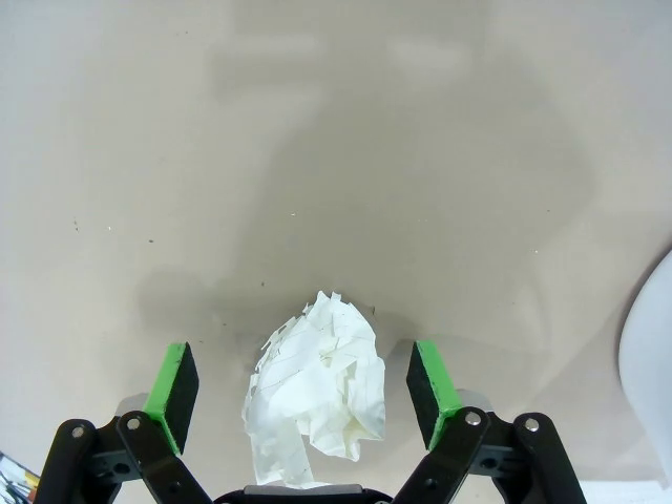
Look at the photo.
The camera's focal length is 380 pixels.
Out of the surface at 521,443 and the surface at 480,215, which one is the farther away?
[A] the surface at 480,215
[B] the surface at 521,443

A

Out of the surface at 473,76 and the surface at 246,276, which one is the farther away?
[A] the surface at 473,76
[B] the surface at 246,276

B

Out of the surface at 566,331 and the surface at 657,202, which one is the farther away?
[A] the surface at 566,331
[B] the surface at 657,202

A

I need to know: is the surface at 588,160 over 70 millimetres from the camera?
[A] No
[B] Yes

B

